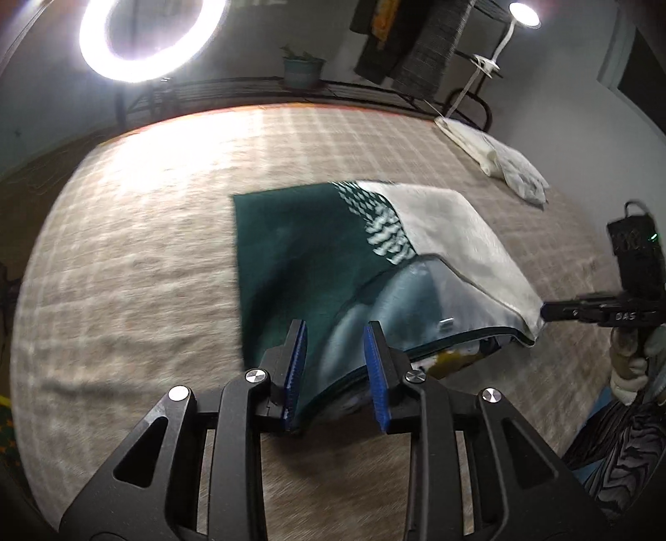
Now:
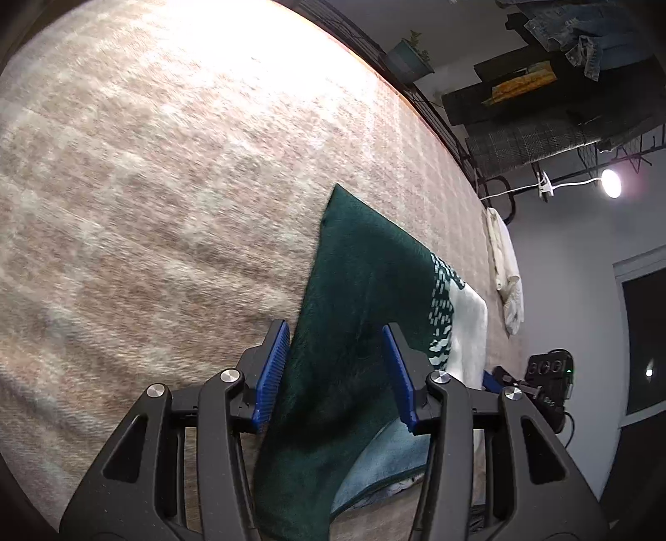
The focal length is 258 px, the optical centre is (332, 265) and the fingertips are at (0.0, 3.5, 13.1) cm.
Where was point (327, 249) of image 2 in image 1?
[243, 232]
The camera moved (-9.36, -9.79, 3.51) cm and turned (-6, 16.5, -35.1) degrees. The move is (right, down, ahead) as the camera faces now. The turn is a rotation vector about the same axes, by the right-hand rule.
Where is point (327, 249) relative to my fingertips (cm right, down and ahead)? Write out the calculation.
Match in image 1: (243, 232)
Lens distortion: small
With the camera's turn undone = (243, 232) rotated by (6, -16.5, 35.1) degrees = (202, 121)
Disparity in y = 121 - 249 = -128 px
Pixels from centre = 121 - 265 = -144 px
Depth = (focal length * move down - pixels from centre * move ahead) / disparity = (258 * (-9.79) - (-144) * 3.51) / (-128) = (-2525.82 - (-505.44)) / (-128) = -2020.38 / (-128) = 15.8 cm
Right of the camera = (x - centre x) * depth / focal length = (327 - 332) * 15.8 / 258 = -0.3 cm
Down from the camera = (y - centre y) * depth / focal length = (249 - 265) * 15.8 / 258 = -1.0 cm
Offset = (right, down, depth) - fingertips = (-0.3, -1.0, 15.8) - (0.0, 3.5, 13.1) = (-0.3, -4.5, 2.7) cm
Would closing now pinch that exact spot? no
